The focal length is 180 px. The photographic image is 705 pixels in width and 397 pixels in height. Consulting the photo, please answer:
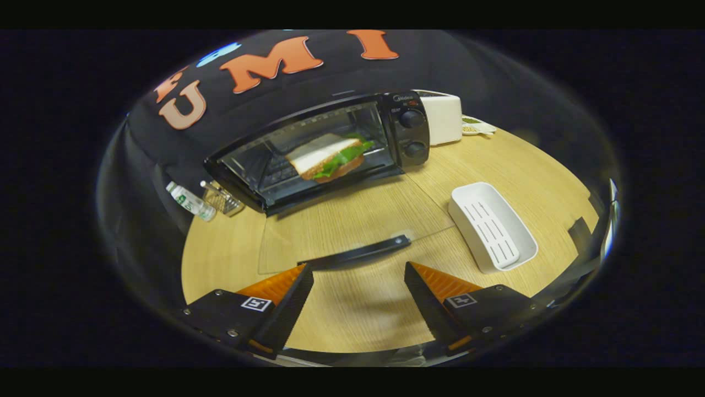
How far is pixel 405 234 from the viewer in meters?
0.245

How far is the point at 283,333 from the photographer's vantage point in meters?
0.068

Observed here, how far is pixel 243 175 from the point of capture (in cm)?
26.2

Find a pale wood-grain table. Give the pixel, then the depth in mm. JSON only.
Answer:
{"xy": [358, 314], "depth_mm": 184}

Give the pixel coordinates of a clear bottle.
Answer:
(189,201)

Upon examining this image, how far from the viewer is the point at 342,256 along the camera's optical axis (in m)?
0.224

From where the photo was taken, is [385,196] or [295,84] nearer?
[385,196]

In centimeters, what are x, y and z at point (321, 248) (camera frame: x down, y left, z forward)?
(7.4, 5.4, 26.0)

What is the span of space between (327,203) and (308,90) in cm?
53.0

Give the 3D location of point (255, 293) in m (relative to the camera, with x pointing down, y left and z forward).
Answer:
(0.063, 0.064, 0.088)

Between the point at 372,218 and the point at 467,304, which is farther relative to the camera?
the point at 372,218

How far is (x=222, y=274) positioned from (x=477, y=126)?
0.757m

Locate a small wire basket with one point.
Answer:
[223,199]

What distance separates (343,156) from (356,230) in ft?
0.408

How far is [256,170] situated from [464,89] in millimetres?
941

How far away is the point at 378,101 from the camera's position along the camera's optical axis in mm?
206

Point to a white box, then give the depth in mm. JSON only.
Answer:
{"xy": [443, 117], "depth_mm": 311}

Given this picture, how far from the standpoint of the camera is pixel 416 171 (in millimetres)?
323

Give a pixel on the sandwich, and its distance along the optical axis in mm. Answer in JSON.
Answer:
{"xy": [331, 157], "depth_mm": 246}

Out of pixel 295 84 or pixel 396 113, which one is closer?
pixel 396 113

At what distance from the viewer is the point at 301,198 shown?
0.313 metres

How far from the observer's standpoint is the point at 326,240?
269mm
